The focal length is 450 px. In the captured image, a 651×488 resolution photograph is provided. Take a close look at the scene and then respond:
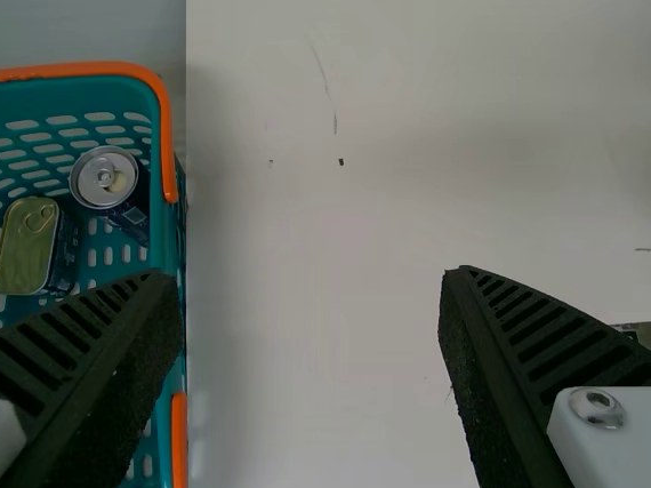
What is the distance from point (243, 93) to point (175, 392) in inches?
9.86

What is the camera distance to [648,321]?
0.330m

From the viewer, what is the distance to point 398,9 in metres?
0.406

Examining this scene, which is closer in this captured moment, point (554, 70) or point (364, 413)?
point (364, 413)

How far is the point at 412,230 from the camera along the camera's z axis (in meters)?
0.352

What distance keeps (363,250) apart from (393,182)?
63 millimetres

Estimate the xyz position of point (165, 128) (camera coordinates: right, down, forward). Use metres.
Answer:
(-0.110, -0.080, 0.309)

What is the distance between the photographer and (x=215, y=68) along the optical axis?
1.292 feet

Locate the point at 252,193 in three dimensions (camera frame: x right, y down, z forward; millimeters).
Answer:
(-58, -41, 363)

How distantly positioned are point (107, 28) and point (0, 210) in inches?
8.87

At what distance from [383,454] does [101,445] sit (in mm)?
269

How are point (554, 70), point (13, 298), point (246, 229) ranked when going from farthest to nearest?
point (13, 298) > point (554, 70) > point (246, 229)

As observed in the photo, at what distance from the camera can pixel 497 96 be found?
0.382 meters

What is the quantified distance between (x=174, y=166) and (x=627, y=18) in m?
0.426

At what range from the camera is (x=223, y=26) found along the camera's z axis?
1.328 feet

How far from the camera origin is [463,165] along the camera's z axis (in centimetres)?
36.5

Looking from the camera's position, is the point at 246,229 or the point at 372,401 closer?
the point at 372,401

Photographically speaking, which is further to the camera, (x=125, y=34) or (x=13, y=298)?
(x=125, y=34)

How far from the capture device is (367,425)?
0.315m

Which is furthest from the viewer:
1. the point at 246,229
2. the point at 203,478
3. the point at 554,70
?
the point at 554,70

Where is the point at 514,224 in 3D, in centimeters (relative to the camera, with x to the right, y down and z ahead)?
(15.2, -1.6, 35.1)

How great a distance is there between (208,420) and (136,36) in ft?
1.389

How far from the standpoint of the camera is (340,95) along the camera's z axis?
1.261ft
